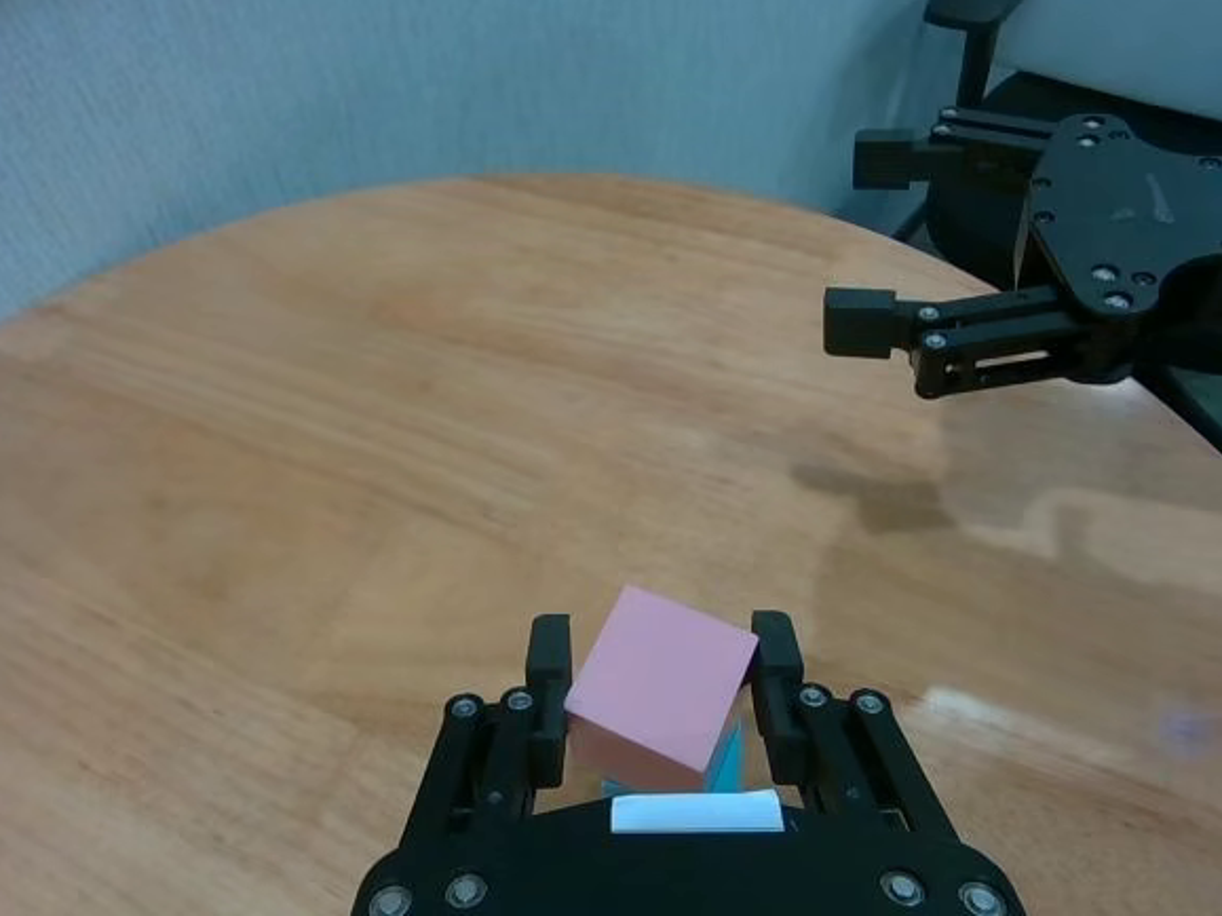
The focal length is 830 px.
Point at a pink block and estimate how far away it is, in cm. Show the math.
Position in the image: (657, 682)
Edges: (619, 779), (689, 609)
Size in the image = sqrt((689 - 619)**2 + (779 - 609)**2) = 184 px
True size ~ 3.7 cm
Depth = focal length * true size / size in the image = 830 * 3.7 / 184 = 16.7 cm
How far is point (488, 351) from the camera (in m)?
0.357
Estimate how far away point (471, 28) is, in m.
0.528
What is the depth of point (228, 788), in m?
0.241
